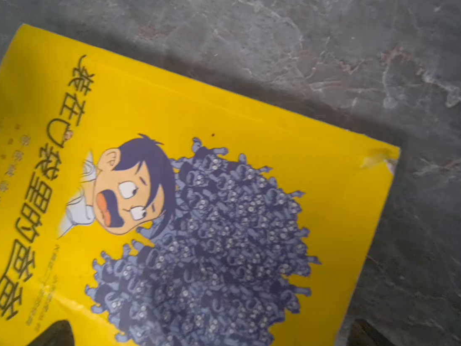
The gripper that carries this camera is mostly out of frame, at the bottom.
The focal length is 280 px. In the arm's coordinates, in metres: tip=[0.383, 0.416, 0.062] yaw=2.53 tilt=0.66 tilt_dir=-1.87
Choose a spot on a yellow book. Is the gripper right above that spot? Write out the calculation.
Yellow book: pixel (164, 121)
Spot straight below the gripper: (225, 323)
Offset right in the image ≈ -0.029 m
Offset up in the image ≈ 0.082 m
Image right, in the arm's axes = (cos(yaw), sin(yaw)) = (cos(2.53), sin(2.53)) = (-0.819, 0.574)
Image up, in the arm's axes = (-sin(yaw), cos(yaw)) = (-0.574, -0.819)
Move = offset right · image right + offset up · image up = -0.029 · (-0.819, 0.574) + 0.082 · (-0.574, -0.819) = (-0.023, -0.084) m
Target = tip + move = (0.383, 0.416) + (-0.023, -0.084) = (0.360, 0.332) m
Length of the move = √((-0.023)² + (-0.084)²) = 0.087 m
Lined up (within 0.02 m)? 0.087 ≥ 0.02, so no
